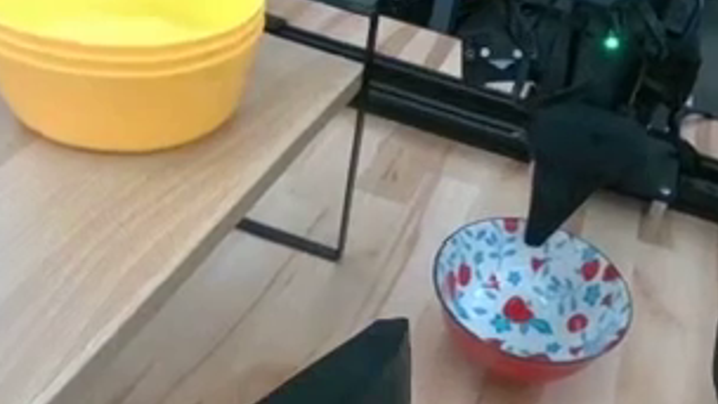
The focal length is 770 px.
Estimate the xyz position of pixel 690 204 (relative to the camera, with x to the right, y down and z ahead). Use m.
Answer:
(0.280, 0.002, 0.611)

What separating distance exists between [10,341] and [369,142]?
1.360ft

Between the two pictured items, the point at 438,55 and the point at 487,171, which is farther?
the point at 438,55

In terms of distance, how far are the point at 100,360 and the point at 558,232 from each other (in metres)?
0.31

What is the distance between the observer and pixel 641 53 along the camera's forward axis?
1.351 ft

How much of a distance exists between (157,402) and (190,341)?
4.5cm

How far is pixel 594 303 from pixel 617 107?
12.8 cm

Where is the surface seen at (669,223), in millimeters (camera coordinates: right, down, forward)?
(256, 17, 600)

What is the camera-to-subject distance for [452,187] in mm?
609

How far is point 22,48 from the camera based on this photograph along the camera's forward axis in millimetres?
306

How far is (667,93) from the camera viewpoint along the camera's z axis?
565mm

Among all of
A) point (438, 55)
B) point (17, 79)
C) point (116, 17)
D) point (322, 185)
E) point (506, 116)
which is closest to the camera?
point (17, 79)

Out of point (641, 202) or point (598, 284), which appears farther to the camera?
point (641, 202)

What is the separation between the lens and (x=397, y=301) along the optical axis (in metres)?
0.50

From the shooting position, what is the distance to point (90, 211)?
317 mm

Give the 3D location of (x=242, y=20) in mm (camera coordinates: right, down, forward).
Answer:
(-46, -75, 333)

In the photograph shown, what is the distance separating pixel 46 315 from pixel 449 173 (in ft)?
1.30

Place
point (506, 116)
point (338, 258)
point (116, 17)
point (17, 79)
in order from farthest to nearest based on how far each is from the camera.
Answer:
point (506, 116), point (338, 258), point (116, 17), point (17, 79)

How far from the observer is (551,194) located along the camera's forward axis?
46.9 cm

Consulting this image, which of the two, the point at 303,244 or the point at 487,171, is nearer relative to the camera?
the point at 303,244

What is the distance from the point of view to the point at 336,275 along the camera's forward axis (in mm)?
519

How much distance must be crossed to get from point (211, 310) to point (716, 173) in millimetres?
443

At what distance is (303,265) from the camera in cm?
52.3
